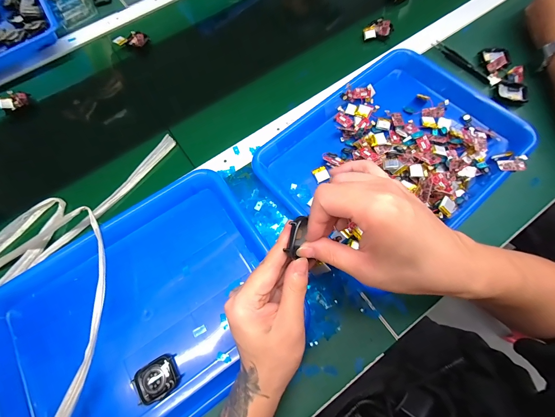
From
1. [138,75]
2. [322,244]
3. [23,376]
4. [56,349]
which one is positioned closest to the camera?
[322,244]

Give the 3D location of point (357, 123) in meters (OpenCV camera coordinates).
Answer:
(0.120, -0.128, 0.387)

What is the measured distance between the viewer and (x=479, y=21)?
0.478 meters

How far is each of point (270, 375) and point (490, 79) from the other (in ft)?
1.749

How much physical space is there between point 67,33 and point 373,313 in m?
0.736

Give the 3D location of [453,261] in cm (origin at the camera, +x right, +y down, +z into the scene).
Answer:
(12.5, 3.8, 18.2)

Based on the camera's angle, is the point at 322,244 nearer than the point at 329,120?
Yes

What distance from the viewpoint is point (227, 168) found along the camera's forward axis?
0.385 m

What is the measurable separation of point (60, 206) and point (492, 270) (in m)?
0.512

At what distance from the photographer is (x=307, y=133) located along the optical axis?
0.397 metres

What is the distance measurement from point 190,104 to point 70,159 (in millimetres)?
850

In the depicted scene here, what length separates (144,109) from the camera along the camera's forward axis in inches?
38.79

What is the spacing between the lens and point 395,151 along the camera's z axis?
0.351 meters

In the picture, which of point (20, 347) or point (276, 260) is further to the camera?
point (20, 347)

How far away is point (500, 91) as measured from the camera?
1.337ft

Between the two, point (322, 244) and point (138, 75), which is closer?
point (322, 244)

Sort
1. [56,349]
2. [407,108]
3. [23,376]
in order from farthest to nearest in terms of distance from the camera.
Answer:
[407,108]
[56,349]
[23,376]

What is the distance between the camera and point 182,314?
311 millimetres

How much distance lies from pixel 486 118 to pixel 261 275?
1.342 feet

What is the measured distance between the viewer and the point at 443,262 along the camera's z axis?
0.178 m

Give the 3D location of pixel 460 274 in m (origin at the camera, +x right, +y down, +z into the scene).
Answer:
(0.130, 0.047, 0.183)

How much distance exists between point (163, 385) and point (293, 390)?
0.142 m

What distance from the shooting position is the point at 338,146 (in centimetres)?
38.7
